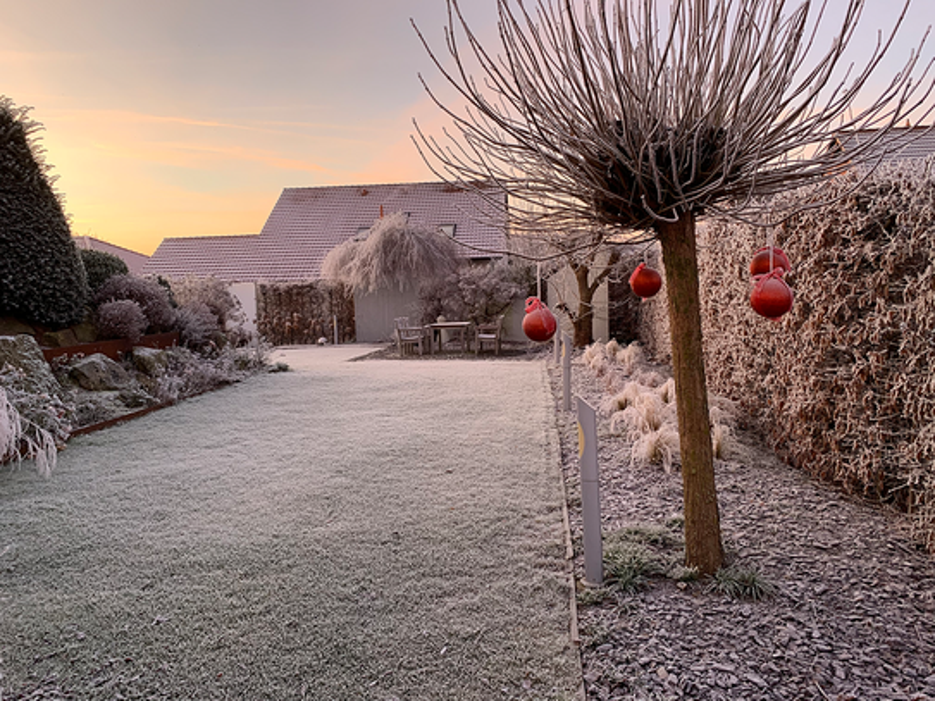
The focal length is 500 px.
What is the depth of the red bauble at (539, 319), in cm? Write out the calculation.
Endpoints: (538, 297), (538, 342)
True size ~ 27.7 cm
Apparent size = 342 - 297 = 45 px
Distance from the camera = focal length * true size / apparent size = 500 * 27.7 / 45 = 307.8 cm
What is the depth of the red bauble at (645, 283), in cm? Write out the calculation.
Endpoints: (631, 273), (659, 291)
True size ~ 17.8 cm
Apparent size = sqrt((659 - 631)**2 + (291 - 273)**2) = 33 px
Distance from the camera = focal length * true size / apparent size = 500 * 17.8 / 33 = 269.7 cm
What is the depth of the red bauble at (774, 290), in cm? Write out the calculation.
Endpoints: (775, 268), (775, 320)
True size ~ 21.7 cm
Apparent size = 320 - 268 = 52 px
Distance from the camera = focal length * true size / apparent size = 500 * 21.7 / 52 = 208.7 cm
